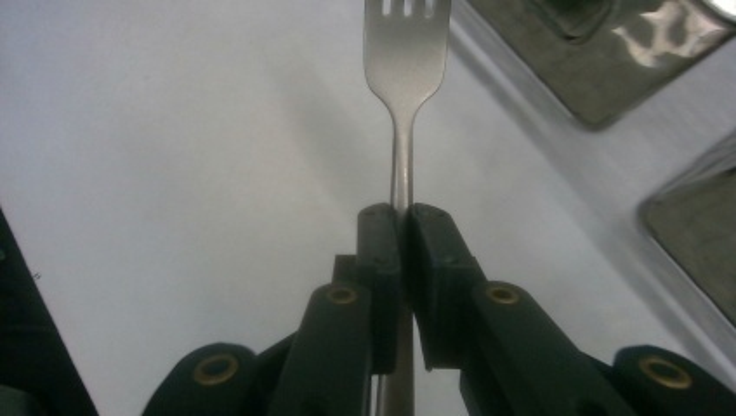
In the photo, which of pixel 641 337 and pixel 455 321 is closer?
pixel 455 321

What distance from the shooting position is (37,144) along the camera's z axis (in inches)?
7.34

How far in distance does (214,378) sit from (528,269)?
149 millimetres

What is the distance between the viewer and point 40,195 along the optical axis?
0.181 metres

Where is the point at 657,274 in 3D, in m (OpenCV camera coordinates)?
(0.130, 0.029, 0.167)

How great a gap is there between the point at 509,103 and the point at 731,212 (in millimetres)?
95

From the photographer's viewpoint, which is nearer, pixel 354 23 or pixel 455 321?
pixel 455 321

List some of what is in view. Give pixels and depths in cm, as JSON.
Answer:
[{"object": "fork", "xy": [403, 52], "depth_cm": 11.0}]

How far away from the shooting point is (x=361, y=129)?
0.604 feet

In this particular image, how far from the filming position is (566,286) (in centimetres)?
16.7

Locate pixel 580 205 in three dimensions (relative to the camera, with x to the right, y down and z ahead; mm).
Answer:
(99, -2, 174)

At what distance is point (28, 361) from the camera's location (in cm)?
16.7

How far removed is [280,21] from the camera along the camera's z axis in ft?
0.649

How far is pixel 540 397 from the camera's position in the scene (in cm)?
4.7

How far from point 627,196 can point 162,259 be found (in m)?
0.218

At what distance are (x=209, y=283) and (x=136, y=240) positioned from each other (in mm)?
42

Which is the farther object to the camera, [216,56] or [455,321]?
[216,56]

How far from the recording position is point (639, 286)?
16.6cm
